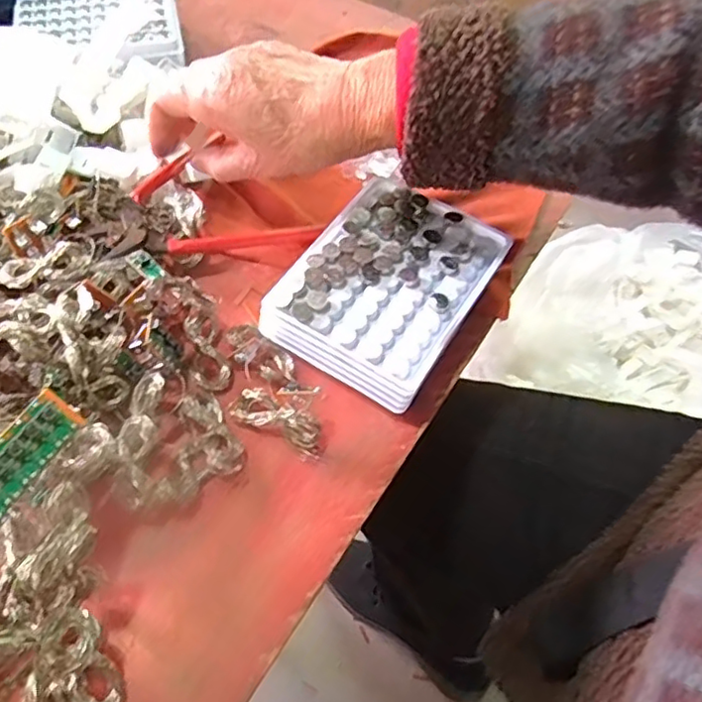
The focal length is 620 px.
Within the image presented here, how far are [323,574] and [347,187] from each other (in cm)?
25.8

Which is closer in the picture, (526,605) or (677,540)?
(677,540)

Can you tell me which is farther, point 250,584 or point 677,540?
point 677,540

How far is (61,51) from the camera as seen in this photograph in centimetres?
42.6

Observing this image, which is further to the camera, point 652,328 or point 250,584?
point 652,328

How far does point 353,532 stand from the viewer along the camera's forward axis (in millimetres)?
304

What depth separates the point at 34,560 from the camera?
0.23 metres

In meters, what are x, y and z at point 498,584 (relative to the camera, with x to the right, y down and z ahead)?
(0.100, 0.167, 0.462)

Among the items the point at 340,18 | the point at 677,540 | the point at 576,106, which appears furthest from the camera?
the point at 340,18

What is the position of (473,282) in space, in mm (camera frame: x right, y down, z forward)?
(66, -39, 377)

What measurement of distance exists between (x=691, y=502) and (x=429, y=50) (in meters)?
0.28

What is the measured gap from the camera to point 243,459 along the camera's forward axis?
31.2 cm

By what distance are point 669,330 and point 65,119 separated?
809 mm

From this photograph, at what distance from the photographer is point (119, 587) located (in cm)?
27.2

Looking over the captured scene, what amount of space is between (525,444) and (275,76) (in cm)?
27.6

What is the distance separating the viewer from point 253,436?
322 mm

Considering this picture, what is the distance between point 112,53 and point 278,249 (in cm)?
21.2

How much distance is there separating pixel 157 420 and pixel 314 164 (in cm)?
16.9

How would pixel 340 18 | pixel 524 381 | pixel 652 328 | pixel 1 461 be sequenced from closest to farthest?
1. pixel 1 461
2. pixel 340 18
3. pixel 524 381
4. pixel 652 328

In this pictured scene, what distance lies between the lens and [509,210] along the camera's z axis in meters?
0.44

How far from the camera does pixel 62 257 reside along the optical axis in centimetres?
32.4

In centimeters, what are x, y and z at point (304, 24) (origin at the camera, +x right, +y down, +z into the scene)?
(-4.3, -27.5, 53.2)

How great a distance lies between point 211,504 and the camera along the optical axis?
0.30 meters
